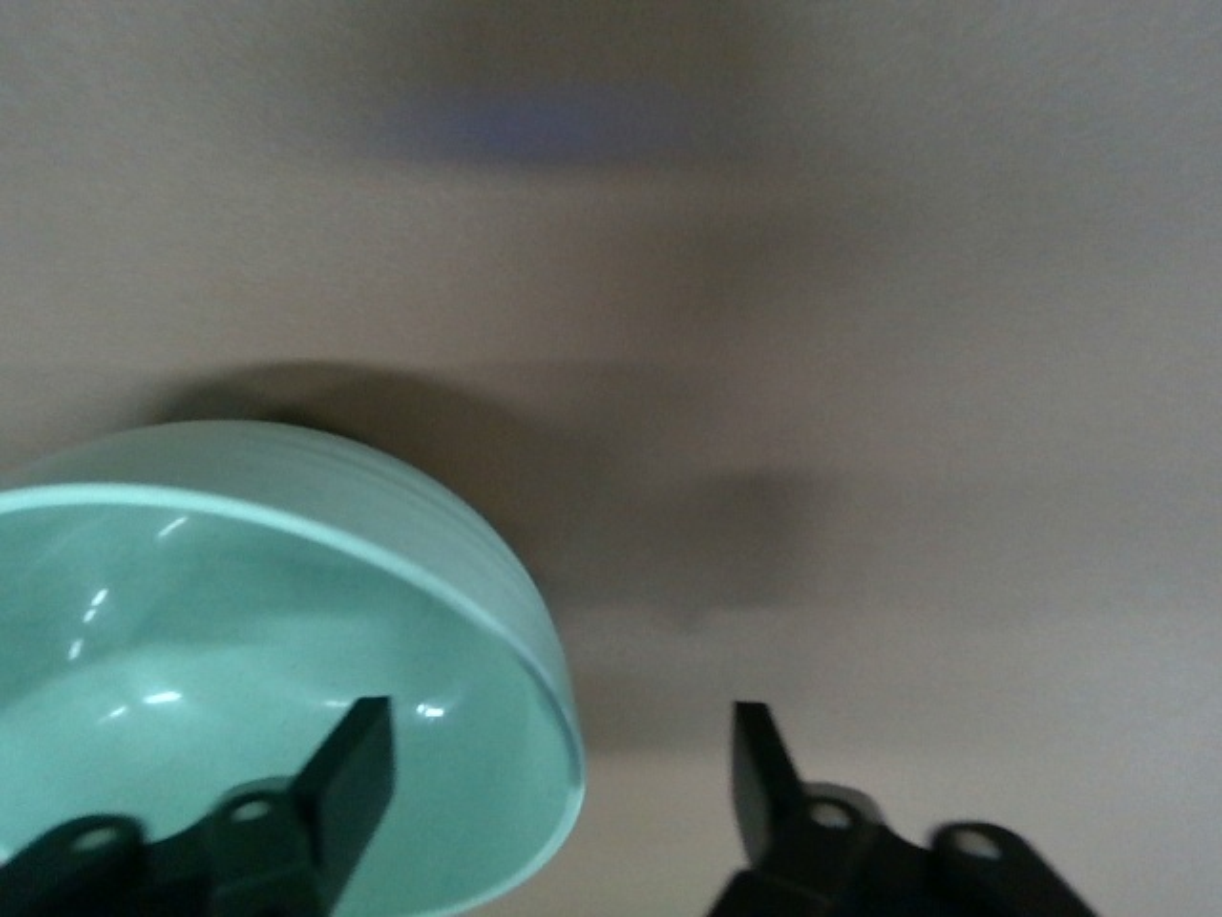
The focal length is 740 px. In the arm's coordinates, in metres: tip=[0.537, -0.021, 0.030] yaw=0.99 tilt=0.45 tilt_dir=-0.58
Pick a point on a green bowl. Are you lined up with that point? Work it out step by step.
Green bowl: at (214, 581)
Spot straight below the gripper: (567, 730)
Gap right in the picture ≈ -0.089 m
Gap up in the picture ≈ 0.015 m
Picture right, in the arm's axes = (cos(yaw), sin(yaw)) = (cos(0.99), sin(0.99)) = (0.549, 0.836)
Picture up, in the arm's axes = (-sin(yaw), cos(yaw)) = (-0.836, 0.549)
Move = gap right × picture right + gap up × picture up = -0.089 × (0.549, 0.836) + 0.015 × (-0.836, 0.549) = (-0.061, -0.066) m
New position = tip + move = (0.537, -0.021) + (-0.061, -0.066) = (0.476, -0.087) m
Distance to move = √((-0.061)² + (-0.066)²) = 0.090 m
Lined up (within 0.02 m)? 0.090 ≥ 0.02, so no
